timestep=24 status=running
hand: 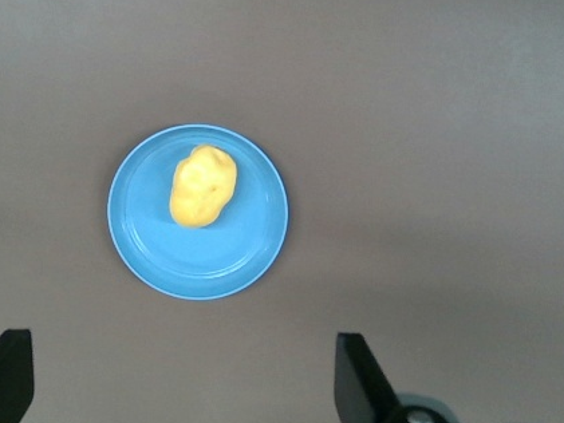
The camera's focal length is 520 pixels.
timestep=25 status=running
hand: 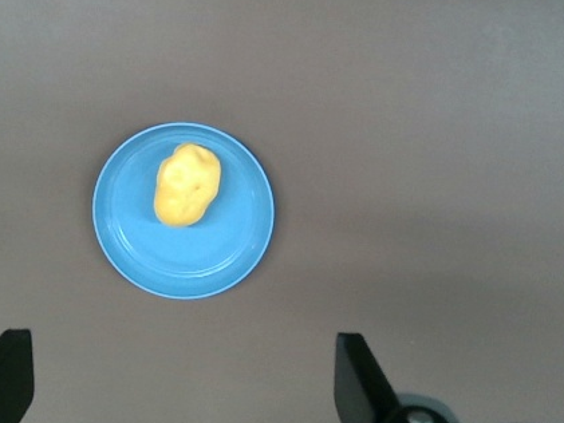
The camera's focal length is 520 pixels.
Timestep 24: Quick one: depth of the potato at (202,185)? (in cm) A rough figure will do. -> roughly 54 cm
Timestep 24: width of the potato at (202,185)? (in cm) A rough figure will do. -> roughly 7 cm
